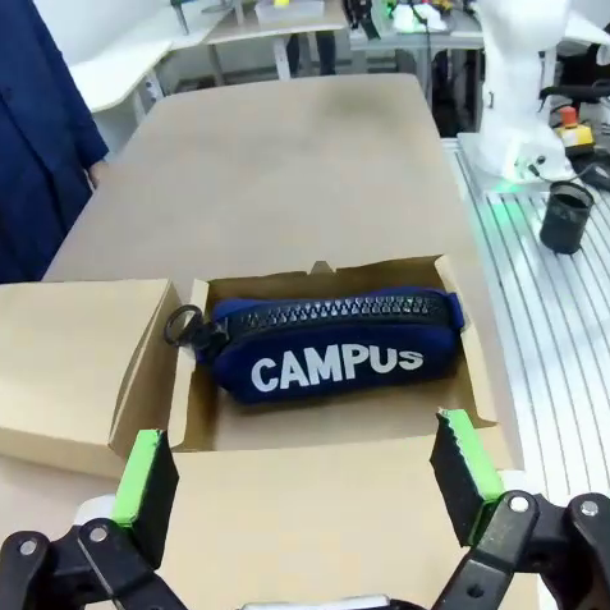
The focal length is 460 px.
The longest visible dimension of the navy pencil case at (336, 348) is 21.4 centimeters.
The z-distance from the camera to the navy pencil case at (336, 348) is 37.5 centimeters.
